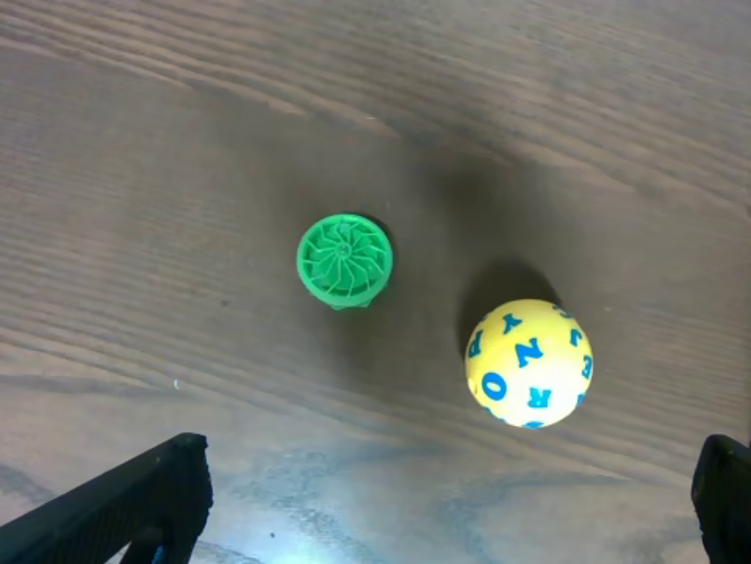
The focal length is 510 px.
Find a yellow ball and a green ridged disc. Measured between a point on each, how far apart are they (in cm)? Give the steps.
Yellow ball: pixel (531, 364), depth ~ 23.8 cm
Green ridged disc: pixel (344, 260), depth ~ 27.6 cm
Difference across the image ~ 10.7 cm
Depth difference = 27.6 - 23.8 = 3.8 cm
Total distance = sqrt(difference across the image**2 + depth difference**2) = sqrt(10.7**2 + 3.8**2) = 11.4 cm
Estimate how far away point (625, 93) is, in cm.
36.1
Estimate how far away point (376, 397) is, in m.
0.286
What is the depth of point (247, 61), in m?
0.327
